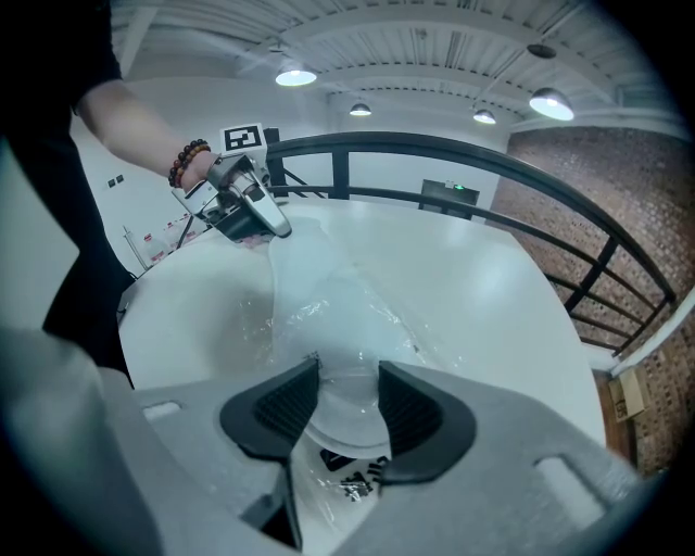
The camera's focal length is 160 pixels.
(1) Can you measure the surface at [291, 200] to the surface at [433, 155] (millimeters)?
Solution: about 517 millimeters
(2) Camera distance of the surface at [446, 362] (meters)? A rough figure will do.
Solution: about 0.14 meters
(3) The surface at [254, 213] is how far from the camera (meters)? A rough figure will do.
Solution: about 0.20 meters
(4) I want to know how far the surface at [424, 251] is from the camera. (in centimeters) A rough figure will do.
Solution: about 27 centimeters
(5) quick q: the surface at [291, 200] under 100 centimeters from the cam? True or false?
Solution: true
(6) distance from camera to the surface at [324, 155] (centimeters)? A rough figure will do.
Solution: about 427 centimeters
